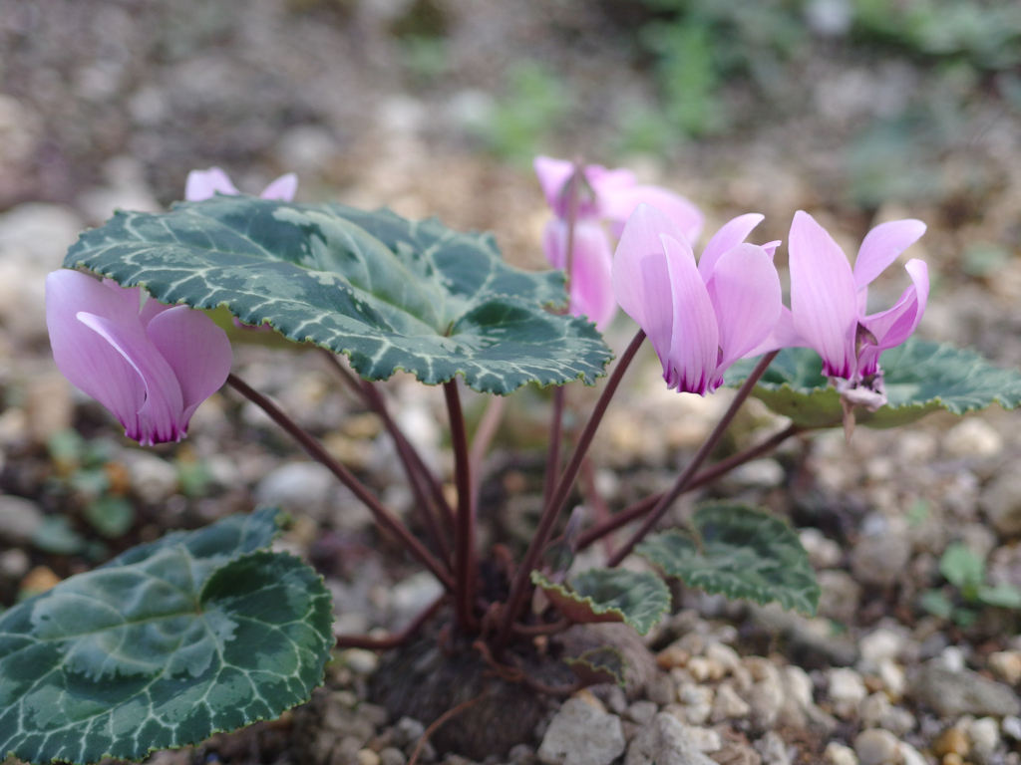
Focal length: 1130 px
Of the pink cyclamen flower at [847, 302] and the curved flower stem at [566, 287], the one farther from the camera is the curved flower stem.
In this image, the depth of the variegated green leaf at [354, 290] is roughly 13.6 cm.
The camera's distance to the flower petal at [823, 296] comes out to 12.4 cm.
